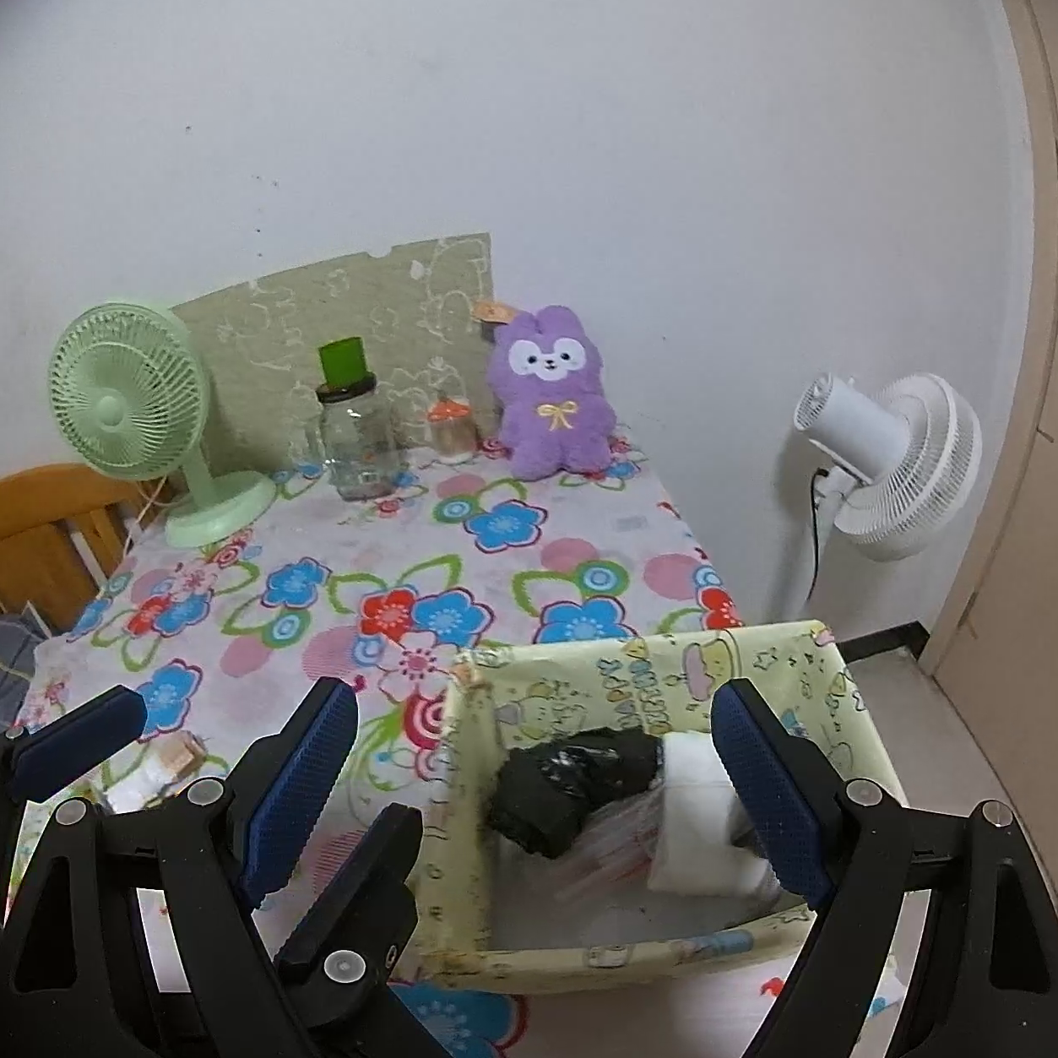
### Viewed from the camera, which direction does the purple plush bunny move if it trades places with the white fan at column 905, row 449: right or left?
right

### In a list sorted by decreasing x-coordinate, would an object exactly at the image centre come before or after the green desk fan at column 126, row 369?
before

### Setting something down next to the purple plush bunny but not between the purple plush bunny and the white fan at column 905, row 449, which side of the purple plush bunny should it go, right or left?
left

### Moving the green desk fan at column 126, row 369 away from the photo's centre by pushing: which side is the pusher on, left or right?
right

